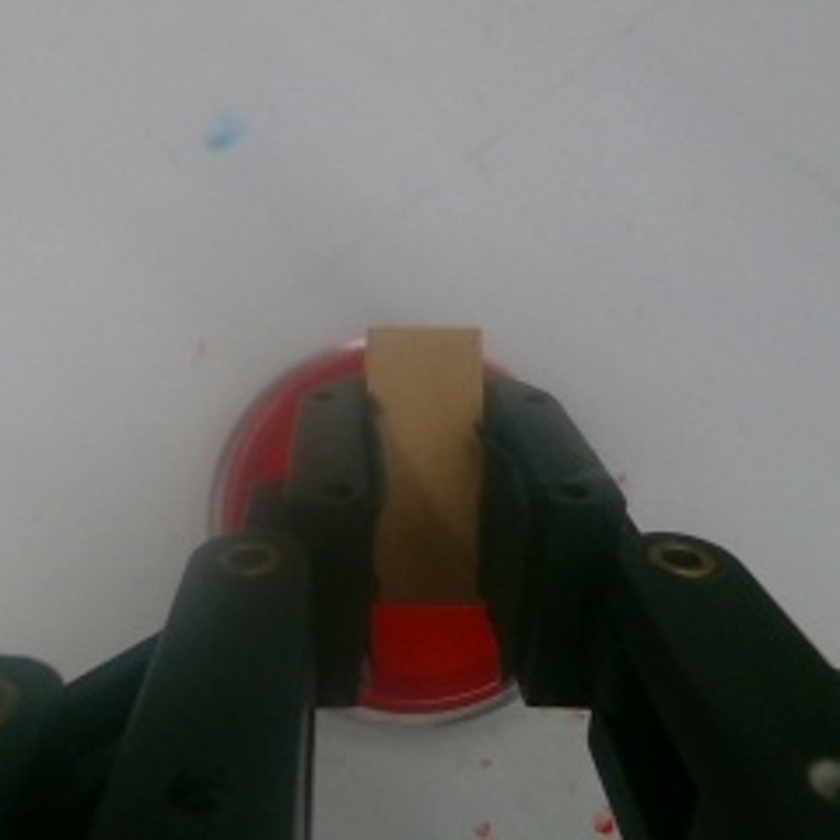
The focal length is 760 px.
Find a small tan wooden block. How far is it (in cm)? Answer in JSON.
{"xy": [425, 362], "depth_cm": 10.2}
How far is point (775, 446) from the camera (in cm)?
18.6
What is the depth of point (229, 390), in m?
0.173
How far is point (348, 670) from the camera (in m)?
0.080
